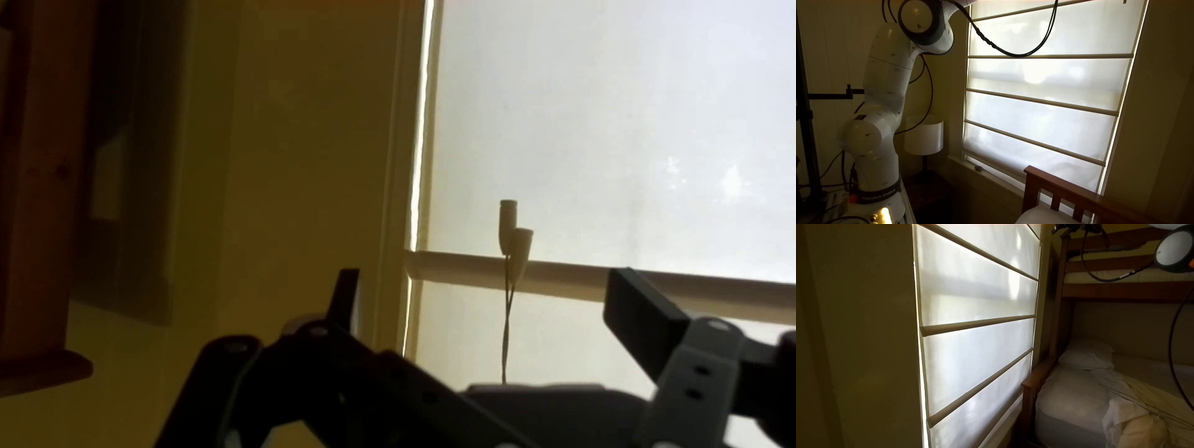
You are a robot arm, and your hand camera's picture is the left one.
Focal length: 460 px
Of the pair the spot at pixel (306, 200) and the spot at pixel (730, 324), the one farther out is the spot at pixel (306, 200).
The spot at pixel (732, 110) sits 24cm from the camera.
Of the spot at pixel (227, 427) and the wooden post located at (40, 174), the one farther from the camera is the wooden post located at (40, 174).
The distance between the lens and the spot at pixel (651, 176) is 25cm.
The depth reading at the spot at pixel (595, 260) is 26cm.
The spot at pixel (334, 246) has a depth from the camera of 31cm.
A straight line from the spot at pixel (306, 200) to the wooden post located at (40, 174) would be 19cm long.
